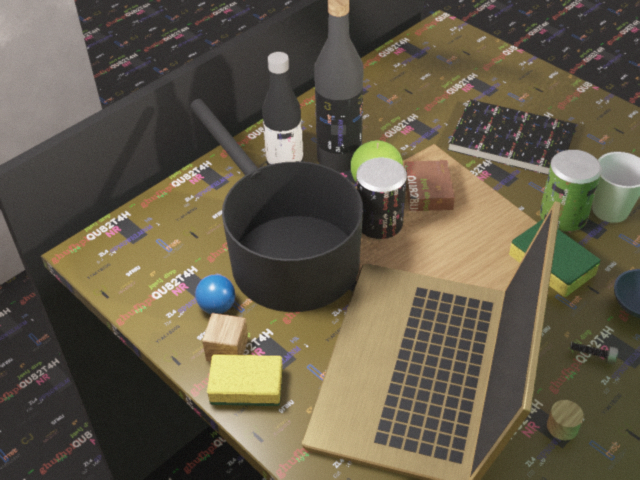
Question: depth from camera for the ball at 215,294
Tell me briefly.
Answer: 1.21 m, roughly.

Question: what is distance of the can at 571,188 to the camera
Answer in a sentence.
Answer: It's 1.27 m away.

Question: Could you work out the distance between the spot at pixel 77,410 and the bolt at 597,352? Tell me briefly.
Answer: roughly 1.40 m

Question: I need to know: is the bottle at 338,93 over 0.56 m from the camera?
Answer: yes

